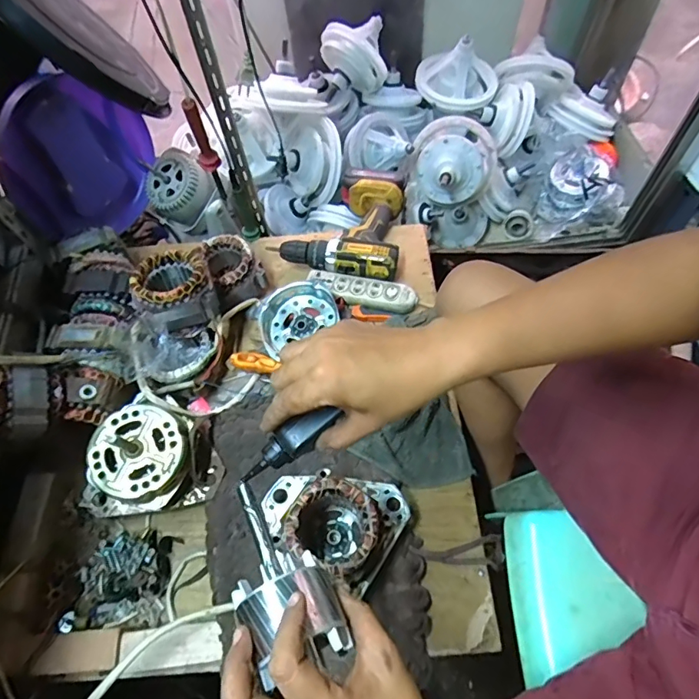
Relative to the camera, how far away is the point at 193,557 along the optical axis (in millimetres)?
603

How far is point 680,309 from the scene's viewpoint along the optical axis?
31.7 cm

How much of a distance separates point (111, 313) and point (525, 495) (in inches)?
24.75

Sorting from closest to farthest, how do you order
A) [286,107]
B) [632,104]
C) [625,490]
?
[625,490]
[286,107]
[632,104]

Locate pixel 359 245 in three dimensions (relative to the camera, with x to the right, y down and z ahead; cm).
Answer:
(1.6, -16.9, 77.0)

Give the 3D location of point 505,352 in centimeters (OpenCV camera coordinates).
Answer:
(10.7, 0.2, 32.8)

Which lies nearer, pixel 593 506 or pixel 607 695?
pixel 607 695

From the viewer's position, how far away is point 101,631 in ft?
1.788

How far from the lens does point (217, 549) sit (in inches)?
22.90

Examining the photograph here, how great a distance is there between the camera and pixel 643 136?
149.7cm

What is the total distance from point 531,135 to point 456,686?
1.069 metres

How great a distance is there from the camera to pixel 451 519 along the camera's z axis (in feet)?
1.995

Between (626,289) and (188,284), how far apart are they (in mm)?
511

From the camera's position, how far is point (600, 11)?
102.0 cm

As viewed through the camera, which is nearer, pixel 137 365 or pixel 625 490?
pixel 625 490

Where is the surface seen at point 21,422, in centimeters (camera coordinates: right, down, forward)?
(-37.8, 8.4, 54.6)

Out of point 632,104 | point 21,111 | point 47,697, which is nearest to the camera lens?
point 47,697

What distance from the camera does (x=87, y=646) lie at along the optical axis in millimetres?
534

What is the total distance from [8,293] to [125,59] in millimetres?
402

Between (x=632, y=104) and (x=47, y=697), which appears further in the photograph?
(x=632, y=104)

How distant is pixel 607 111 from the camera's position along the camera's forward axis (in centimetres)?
100.1

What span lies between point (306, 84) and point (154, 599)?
3.007 ft

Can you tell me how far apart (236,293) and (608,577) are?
0.605 metres
